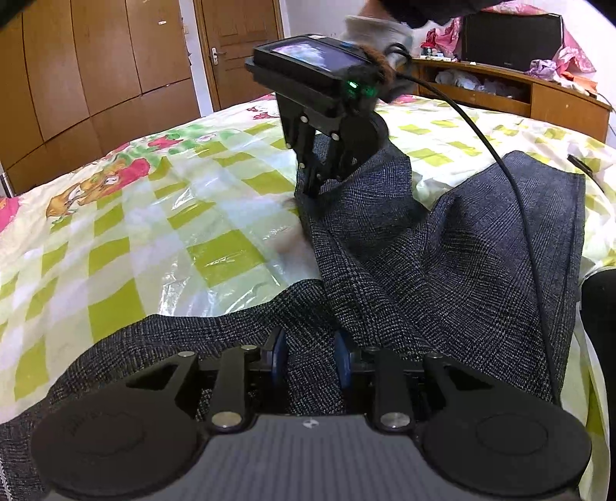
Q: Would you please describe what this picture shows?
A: A black gripper is in the foreground near dark woven fabric lying on a checked, plastic-like covering, with another black gripping device holding part of the fabric and wooden furniture in the background.
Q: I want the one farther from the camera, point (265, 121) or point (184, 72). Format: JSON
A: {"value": "point (184, 72)"}
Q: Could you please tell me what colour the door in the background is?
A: Brown
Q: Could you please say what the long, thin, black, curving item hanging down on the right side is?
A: It is a black cable running down from the device above.
